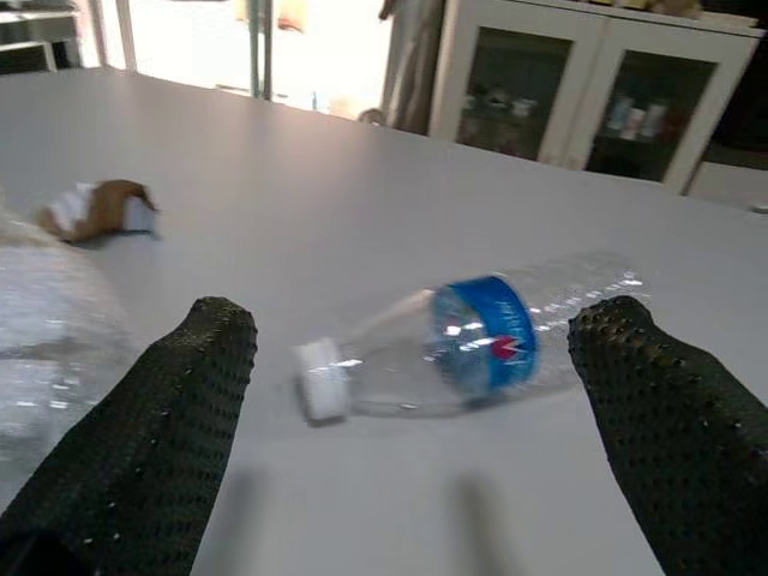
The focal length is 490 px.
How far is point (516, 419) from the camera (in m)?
0.202
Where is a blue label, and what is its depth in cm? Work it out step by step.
Position in the image: (513, 348)
Edges: (479, 279), (521, 379)
Size in the image = √((521 − 479)² + (379 − 279)²) = 108 px
Real size ≈ 4.4 cm
Depth = focal length × real size / size in the image = 490 × 4.4 / 108 = 20.0 cm
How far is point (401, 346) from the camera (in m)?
0.197
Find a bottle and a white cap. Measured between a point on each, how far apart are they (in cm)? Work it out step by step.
Bottle: at (457, 347), depth ≈ 18.9 cm
White cap: at (324, 378), depth ≈ 18.3 cm
Offset in the image plane ≈ 5.2 cm
Depth offset = 18.9 − 18.3 = 0.6 cm
Total distance = √(offset in the image plane² + depth offset²) = √(5.2² + 0.6²) = 5.2 cm
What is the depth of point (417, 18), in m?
1.315
